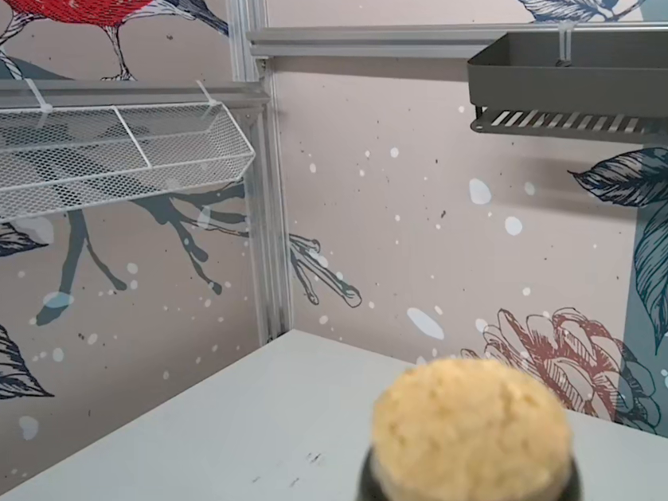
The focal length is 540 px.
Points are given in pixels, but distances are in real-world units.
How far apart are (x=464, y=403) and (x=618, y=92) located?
419mm

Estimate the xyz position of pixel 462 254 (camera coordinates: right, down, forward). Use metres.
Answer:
(0.178, 0.005, 0.711)

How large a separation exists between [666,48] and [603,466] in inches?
15.98

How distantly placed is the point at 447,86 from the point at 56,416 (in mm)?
589

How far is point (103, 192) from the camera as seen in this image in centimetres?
64.0

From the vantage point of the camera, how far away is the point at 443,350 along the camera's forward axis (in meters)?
0.762

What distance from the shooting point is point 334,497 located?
21.36 inches

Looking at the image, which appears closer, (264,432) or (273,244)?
(264,432)

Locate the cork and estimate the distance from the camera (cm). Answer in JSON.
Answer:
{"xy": [470, 434], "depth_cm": 5.8}

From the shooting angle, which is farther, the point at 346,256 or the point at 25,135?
the point at 346,256

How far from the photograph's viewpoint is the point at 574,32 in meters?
0.504

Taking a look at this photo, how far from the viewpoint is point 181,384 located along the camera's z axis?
0.839m

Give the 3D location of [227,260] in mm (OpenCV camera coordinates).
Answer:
(-147, 13, 869)

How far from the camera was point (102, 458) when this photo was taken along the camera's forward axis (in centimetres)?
64.8

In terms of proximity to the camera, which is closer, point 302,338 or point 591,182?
point 591,182

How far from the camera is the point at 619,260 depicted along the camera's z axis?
578 mm

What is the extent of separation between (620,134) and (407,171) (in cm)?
35.1

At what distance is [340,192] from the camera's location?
81.6 centimetres
